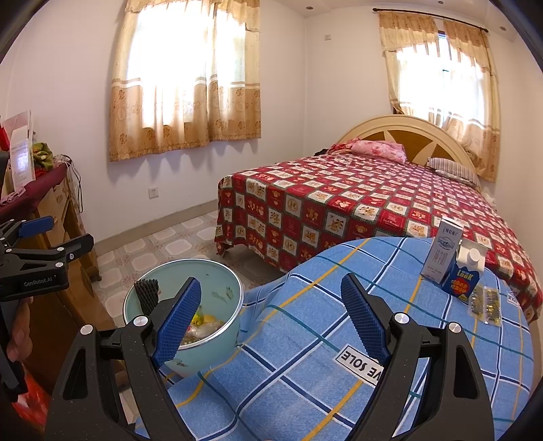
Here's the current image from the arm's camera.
### Along the viewing direction, how far away is the surface at (314, 179)? Round it. Tell me briefly.
The depth at the surface at (314, 179) is 1.0 m.

### Who is nearer to the camera, the blue blanket at (305, 380) or the surface at (130, 304)? Answer in a sentence.
Of the surface at (130, 304) and the blue blanket at (305, 380), the one nearer the lens is the blue blanket at (305, 380).

### The surface at (227, 100) is how far from the camera? Round it. Tell me briefly.
The surface at (227, 100) sits 1.7 m from the camera.

### Please tell me the depth of the surface at (202, 238) as seen from the camera. Round it. Answer in a sentence.
Relative to the camera, the surface at (202, 238) sits at a depth of 1.6 m.

